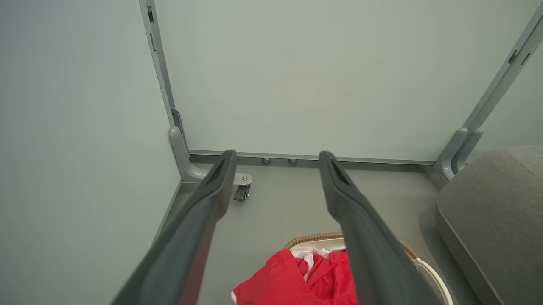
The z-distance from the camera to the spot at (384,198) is 72 centimeters.
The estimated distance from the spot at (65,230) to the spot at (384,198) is 81 centimeters.
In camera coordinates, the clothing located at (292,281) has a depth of 35 centimeters.
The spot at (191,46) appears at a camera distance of 51 centimeters.
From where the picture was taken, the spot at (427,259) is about 55 centimeters away.
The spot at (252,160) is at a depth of 82 centimeters.
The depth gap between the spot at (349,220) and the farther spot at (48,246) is 14 centimeters.
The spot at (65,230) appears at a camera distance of 23 centimeters.
